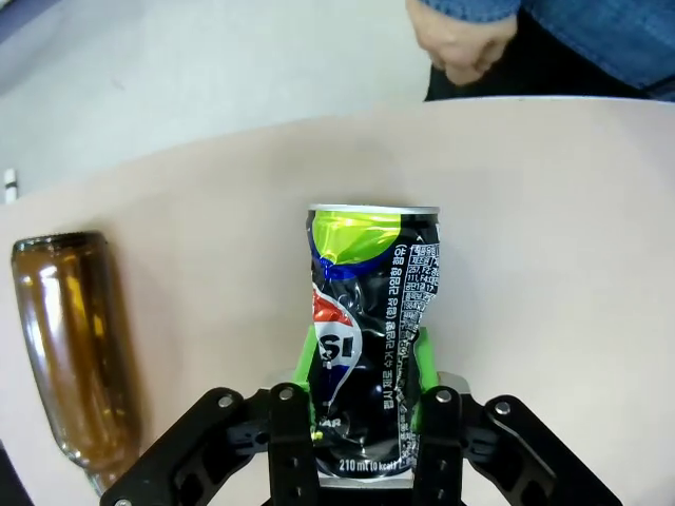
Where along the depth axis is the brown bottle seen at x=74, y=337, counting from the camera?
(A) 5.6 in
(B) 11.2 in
A
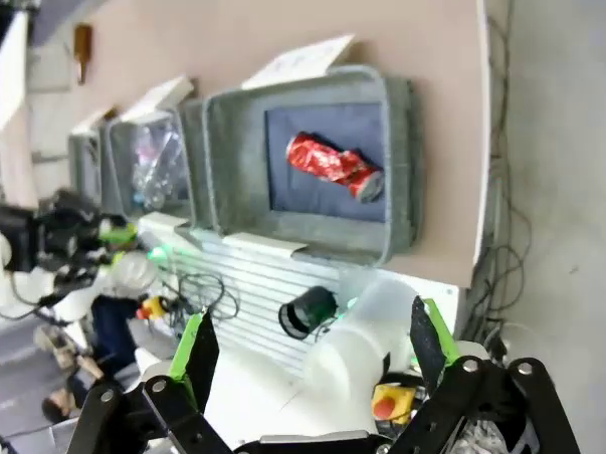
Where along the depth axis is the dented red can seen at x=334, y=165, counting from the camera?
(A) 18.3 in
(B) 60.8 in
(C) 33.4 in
A
